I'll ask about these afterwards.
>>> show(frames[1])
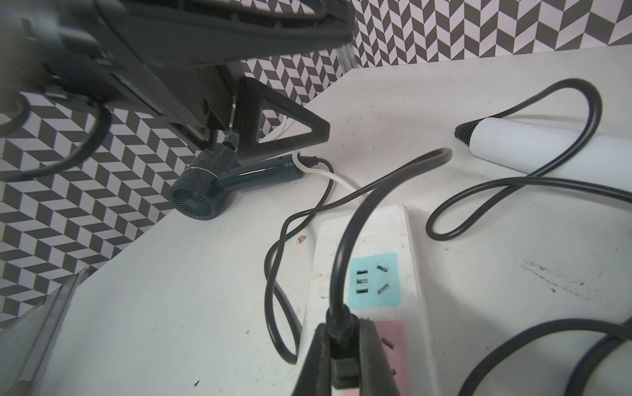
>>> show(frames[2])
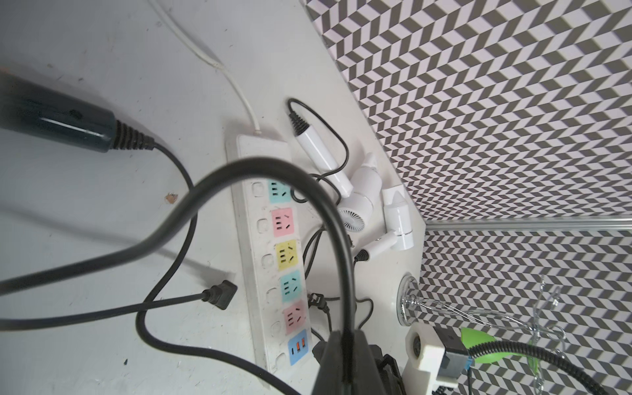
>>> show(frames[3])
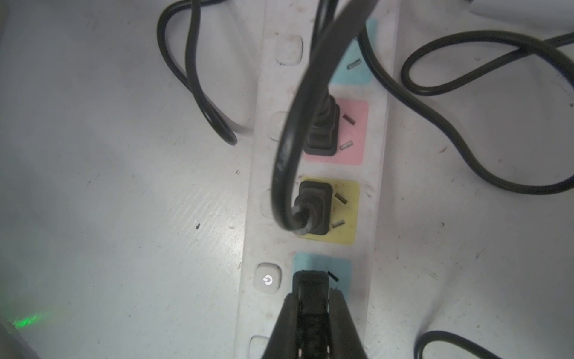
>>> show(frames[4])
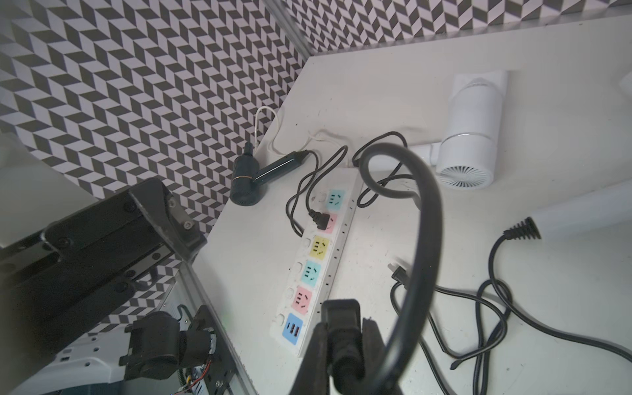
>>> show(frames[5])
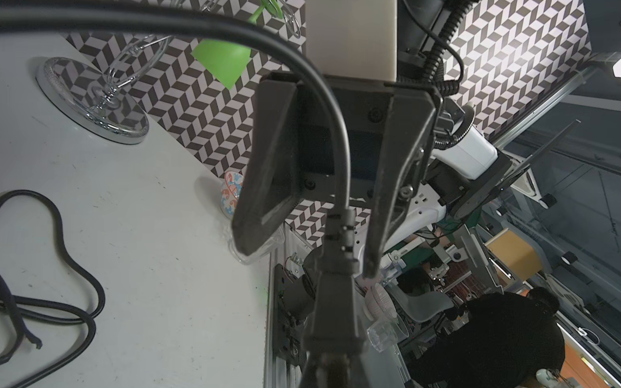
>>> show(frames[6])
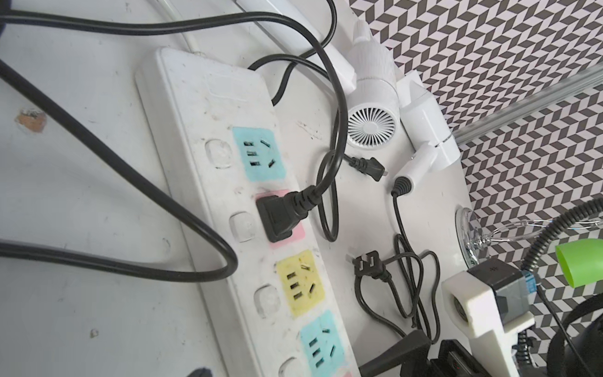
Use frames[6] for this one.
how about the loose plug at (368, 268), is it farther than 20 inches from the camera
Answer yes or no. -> no
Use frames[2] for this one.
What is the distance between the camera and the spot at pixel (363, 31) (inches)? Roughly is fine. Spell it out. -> sixteen inches
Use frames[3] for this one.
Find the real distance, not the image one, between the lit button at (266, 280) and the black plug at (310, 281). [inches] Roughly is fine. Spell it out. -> two inches
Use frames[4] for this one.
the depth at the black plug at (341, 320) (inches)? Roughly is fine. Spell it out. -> four inches
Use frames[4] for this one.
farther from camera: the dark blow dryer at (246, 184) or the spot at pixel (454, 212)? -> the dark blow dryer at (246, 184)
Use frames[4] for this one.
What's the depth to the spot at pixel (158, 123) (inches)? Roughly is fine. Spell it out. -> twenty-one inches
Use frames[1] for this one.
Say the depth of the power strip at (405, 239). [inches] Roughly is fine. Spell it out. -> six inches
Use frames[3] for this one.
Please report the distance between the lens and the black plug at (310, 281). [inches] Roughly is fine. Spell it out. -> four inches
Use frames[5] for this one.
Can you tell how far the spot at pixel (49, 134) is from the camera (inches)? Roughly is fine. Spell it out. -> thirteen inches
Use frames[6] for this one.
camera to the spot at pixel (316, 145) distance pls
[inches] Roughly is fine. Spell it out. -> thirteen inches
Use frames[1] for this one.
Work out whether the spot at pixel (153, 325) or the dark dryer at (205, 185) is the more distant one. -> the dark dryer at (205, 185)
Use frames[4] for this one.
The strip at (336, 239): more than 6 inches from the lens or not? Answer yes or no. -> yes
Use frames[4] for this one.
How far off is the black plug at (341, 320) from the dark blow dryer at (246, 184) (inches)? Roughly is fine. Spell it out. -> twenty inches
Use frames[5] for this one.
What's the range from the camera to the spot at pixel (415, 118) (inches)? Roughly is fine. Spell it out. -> five inches
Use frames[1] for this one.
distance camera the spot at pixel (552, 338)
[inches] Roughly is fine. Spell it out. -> five inches
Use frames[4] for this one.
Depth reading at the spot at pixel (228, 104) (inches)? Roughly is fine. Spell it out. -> twenty-four inches
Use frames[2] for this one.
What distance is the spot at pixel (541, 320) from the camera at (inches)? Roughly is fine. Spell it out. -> twenty-six inches
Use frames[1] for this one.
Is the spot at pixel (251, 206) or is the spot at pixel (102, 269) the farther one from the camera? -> the spot at pixel (102, 269)
